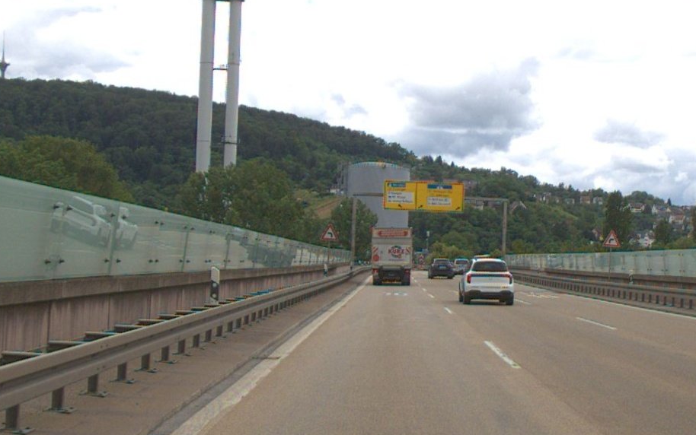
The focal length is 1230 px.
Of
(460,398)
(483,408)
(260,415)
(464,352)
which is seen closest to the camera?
(260,415)

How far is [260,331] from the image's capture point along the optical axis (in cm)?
2549

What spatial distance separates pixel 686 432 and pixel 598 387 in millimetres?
4277

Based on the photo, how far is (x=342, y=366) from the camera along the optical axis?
18.2 meters

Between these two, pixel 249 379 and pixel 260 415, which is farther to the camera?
pixel 249 379

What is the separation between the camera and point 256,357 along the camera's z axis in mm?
18902

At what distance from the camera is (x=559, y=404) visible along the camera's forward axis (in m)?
13.4

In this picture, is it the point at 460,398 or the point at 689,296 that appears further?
the point at 689,296

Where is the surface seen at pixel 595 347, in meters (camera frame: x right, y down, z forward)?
(4.78, 2.38, 23.41)

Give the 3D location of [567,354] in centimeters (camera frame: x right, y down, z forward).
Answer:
(380, 225, 2100)

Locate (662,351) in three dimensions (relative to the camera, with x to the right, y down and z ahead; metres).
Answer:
(5.73, 2.33, 22.07)

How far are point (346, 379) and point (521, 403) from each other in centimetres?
332

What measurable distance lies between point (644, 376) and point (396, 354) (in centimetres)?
494

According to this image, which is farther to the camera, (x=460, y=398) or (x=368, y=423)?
(x=460, y=398)

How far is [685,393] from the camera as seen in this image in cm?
1470

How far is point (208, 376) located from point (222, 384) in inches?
14.6

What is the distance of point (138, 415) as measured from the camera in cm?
1159

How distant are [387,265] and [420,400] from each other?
62.3 metres

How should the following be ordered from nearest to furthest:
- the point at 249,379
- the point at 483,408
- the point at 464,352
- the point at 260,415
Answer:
1. the point at 260,415
2. the point at 483,408
3. the point at 249,379
4. the point at 464,352

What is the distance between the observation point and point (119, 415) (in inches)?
455

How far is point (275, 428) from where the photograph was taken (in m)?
11.3

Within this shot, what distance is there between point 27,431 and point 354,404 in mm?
4161

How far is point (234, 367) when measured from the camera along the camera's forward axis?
17186 millimetres
